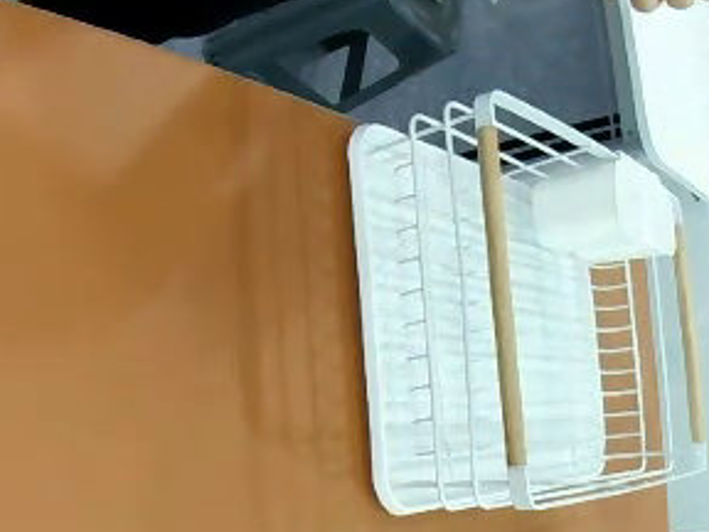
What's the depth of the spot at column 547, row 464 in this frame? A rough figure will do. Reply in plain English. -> The estimated depth of the spot at column 547, row 464 from the camera is 0.88 m.
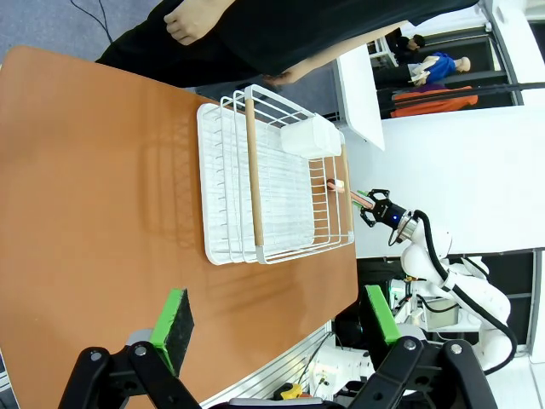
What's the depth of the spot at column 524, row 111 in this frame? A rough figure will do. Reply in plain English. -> The estimated depth of the spot at column 524, row 111 from the camera is 1.43 m.
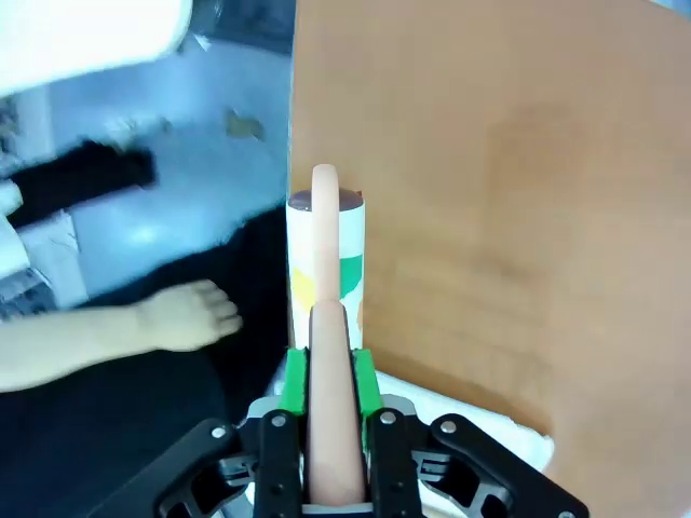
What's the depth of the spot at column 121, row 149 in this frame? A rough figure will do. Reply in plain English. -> The estimated depth of the spot at column 121, row 149 from the camera is 1.83 m.
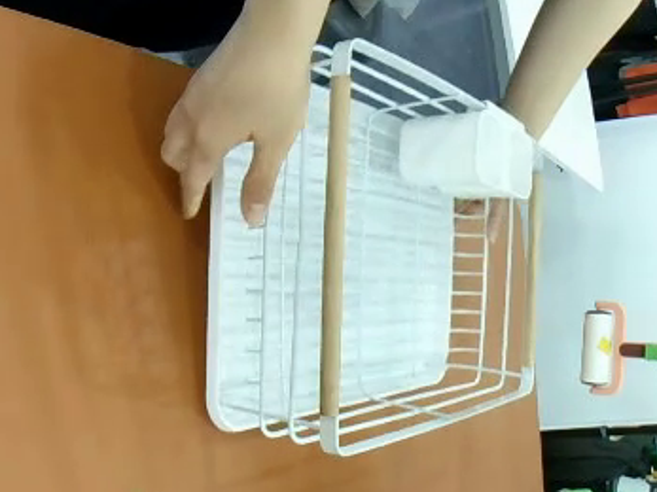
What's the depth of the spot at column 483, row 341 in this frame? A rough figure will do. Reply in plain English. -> The estimated depth of the spot at column 483, row 341 from the camera is 1.03 m.
